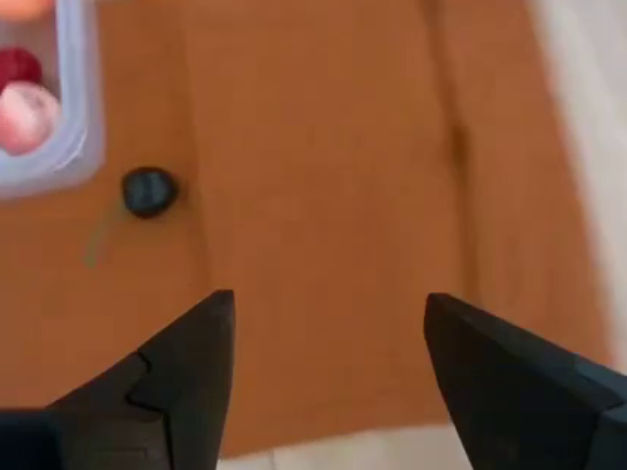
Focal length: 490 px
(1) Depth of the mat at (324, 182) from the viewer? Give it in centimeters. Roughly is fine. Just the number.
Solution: 23
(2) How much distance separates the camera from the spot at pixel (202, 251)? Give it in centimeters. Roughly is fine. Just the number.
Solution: 22
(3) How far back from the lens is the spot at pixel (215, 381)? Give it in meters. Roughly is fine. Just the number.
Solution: 0.08
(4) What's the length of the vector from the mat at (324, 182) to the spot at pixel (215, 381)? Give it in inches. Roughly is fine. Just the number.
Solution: 6
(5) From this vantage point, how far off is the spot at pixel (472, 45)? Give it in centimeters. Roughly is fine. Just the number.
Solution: 24
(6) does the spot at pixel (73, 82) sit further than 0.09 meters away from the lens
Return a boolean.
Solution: true
